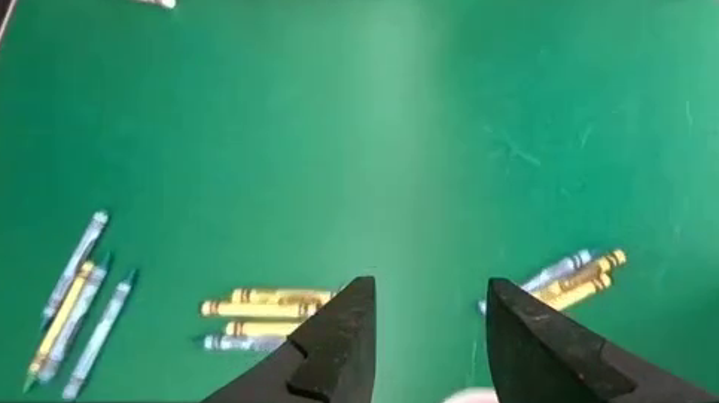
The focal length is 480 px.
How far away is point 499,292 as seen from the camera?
0.095 meters

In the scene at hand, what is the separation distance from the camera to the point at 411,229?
0.325m

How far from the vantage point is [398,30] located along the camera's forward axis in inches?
15.26

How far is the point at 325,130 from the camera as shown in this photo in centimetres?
36.5

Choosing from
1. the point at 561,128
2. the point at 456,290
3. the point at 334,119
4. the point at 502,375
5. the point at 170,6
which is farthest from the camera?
the point at 170,6

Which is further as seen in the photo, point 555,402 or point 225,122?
point 225,122

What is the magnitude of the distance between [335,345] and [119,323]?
314mm

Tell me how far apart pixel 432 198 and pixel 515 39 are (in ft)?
0.475

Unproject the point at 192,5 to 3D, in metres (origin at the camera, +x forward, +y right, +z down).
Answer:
(0.432, -0.142, -0.168)

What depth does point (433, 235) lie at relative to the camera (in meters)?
0.321

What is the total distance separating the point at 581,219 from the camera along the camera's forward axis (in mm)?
307

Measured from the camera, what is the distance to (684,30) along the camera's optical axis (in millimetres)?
345

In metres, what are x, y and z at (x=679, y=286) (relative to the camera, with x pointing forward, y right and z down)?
(0.282, 0.198, 0.052)

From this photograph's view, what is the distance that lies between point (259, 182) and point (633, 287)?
0.858 ft

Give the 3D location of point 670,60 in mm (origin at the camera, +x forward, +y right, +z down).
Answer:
(338, 227, -103)

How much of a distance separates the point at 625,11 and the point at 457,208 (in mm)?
206

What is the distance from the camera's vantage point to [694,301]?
0.277 metres

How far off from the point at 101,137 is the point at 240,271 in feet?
0.548

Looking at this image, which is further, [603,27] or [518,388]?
[603,27]

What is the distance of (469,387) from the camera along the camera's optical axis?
28.2 cm

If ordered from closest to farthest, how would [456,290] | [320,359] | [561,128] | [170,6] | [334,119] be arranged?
1. [320,359]
2. [456,290]
3. [561,128]
4. [334,119]
5. [170,6]

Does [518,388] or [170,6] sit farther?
[170,6]

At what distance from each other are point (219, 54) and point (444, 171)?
8.33 inches
